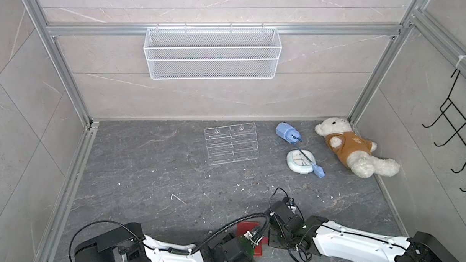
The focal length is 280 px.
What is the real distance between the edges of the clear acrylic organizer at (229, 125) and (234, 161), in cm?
14.2
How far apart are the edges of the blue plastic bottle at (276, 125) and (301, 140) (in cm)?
11.6
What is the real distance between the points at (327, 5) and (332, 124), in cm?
44.0
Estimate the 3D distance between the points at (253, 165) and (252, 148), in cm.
7.7
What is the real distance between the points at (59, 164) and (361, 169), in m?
1.07
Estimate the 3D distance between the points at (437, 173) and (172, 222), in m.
0.83
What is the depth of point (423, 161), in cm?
88.5
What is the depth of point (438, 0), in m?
0.84
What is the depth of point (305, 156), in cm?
105.0
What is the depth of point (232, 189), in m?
1.01
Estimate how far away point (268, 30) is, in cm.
93.1
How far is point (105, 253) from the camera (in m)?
0.48
